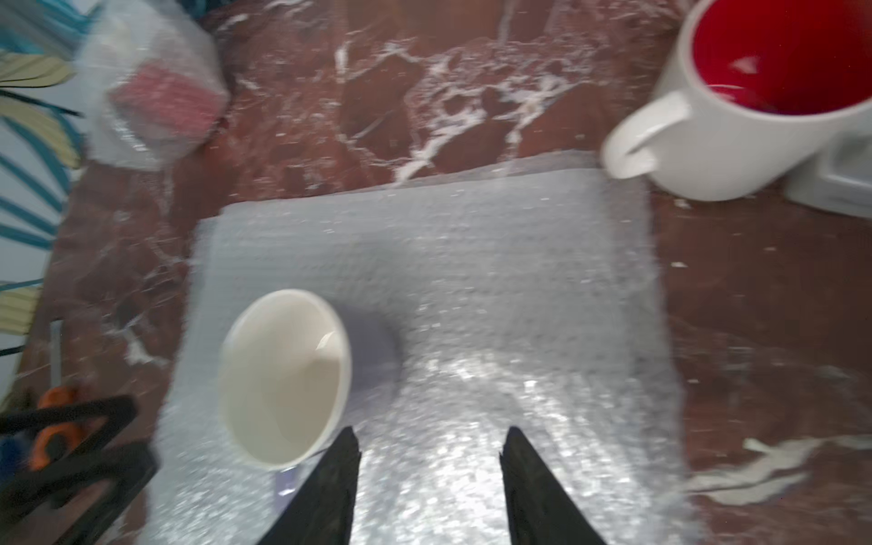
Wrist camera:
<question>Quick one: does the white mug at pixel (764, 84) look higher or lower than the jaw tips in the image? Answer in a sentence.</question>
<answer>In the image, the white mug at pixel (764, 84) appears higher than the jaw tips.</answer>
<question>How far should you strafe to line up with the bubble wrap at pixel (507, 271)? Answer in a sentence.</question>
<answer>With respect to the gripper tips, the lateral displacement of the bubble wrap at pixel (507, 271) is 5.8 cm to the right.</answer>
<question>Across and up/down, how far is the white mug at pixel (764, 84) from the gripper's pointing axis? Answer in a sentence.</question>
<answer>The in-plane displacement from the gripper axis to the white mug at pixel (764, 84) amounts to 20.6 cm to the right and 9.9 cm up.</answer>
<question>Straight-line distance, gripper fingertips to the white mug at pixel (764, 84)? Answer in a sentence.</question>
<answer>The white mug at pixel (764, 84) sits 27.6 cm from the gripper's fingertips.</answer>
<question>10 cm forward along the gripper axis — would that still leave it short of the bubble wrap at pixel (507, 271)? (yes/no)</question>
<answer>Yes.</answer>
